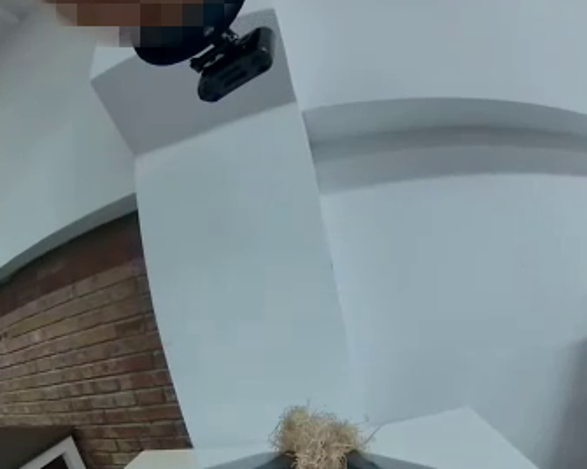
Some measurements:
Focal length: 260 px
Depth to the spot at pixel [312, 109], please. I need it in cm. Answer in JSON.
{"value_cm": 59.7}
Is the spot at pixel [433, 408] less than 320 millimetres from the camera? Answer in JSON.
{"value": false}
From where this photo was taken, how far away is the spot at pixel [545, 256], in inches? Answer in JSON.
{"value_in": 23.9}
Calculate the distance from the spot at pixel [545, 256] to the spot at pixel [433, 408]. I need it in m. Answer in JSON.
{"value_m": 0.579}
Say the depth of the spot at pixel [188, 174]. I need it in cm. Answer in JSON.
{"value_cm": 58.4}
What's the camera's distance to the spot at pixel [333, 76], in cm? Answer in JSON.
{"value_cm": 61.1}
